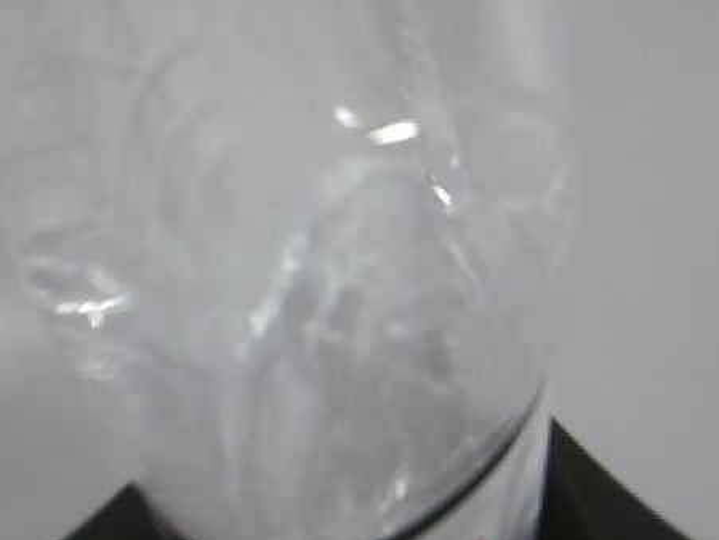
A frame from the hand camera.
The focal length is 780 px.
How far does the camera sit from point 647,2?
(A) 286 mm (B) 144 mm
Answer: A
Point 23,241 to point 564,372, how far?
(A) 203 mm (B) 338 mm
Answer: A
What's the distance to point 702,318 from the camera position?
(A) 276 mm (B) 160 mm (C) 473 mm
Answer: A
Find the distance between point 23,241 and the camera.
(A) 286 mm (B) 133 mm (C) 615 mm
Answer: A
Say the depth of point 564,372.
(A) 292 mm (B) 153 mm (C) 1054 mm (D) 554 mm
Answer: A
